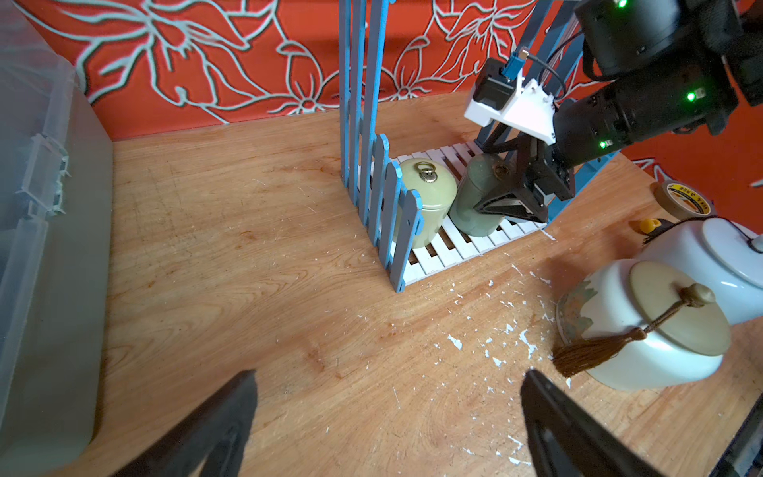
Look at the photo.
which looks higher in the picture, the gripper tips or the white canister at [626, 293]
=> The white canister at [626, 293]
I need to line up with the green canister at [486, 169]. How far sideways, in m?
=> 0.131 right
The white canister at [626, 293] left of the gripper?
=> Nope
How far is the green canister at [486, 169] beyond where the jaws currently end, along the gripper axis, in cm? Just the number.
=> 28.2
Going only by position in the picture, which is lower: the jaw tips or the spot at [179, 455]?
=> The spot at [179, 455]
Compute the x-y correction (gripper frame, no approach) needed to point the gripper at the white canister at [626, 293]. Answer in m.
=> 0.259 right, 0.099 down
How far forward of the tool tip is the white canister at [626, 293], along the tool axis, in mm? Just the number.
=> 165
